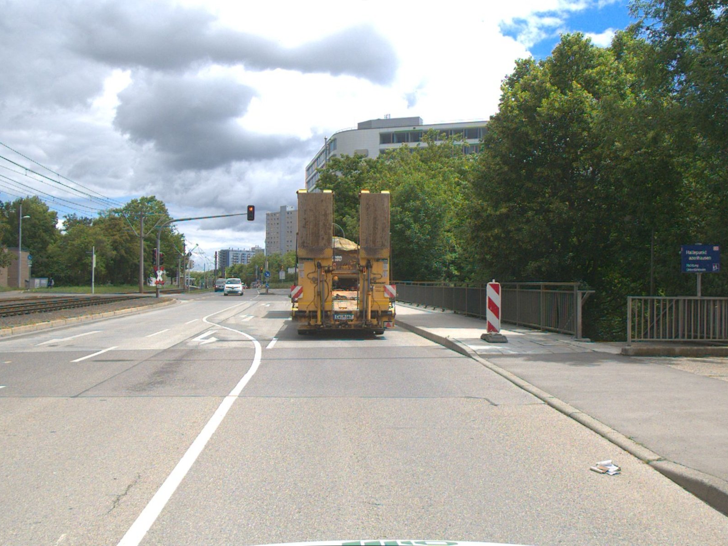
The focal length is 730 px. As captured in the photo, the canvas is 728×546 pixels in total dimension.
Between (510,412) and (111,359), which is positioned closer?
(510,412)

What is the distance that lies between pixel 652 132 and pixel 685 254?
304cm

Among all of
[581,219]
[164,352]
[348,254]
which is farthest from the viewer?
[348,254]

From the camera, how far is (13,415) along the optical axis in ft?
26.3

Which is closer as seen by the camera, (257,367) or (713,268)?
(257,367)

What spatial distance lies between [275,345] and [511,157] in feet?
34.0

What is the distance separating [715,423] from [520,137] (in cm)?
1680

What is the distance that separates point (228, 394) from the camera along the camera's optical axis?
962 centimetres

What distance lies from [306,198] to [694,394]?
10.5 meters

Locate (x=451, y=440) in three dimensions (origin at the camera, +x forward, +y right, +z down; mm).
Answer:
(6989, 826, 1518)

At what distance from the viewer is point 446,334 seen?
17.6 metres

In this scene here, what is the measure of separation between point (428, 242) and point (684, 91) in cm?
3941

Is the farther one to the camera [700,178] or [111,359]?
[700,178]

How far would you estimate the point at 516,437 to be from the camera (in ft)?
23.5

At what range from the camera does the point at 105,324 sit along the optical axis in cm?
2550

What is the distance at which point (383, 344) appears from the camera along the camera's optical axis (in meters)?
16.8

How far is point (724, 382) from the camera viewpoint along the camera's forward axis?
1021 cm

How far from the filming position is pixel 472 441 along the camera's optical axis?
22.7 ft

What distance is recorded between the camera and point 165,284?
52.1 metres

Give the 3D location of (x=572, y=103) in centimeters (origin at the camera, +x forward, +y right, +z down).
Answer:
(2108, 599, -462)

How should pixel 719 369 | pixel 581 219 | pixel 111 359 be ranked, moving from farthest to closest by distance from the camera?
pixel 581 219, pixel 111 359, pixel 719 369

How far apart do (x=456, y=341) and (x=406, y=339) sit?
292 cm

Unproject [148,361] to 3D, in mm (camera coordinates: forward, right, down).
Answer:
(13278, -3902, 1517)
